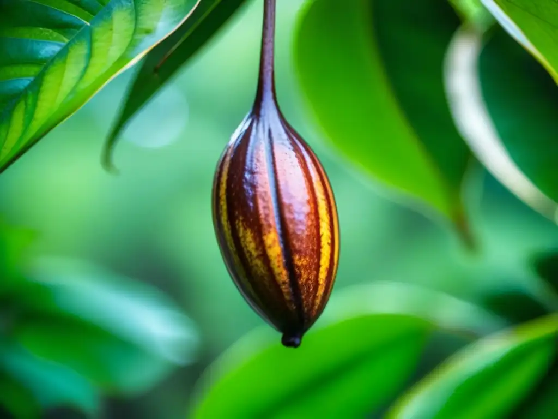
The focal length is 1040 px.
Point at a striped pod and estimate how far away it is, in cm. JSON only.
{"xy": [276, 223], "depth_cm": 64.0}
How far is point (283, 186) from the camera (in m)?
0.644
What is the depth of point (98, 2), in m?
0.656
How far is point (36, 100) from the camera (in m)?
0.632
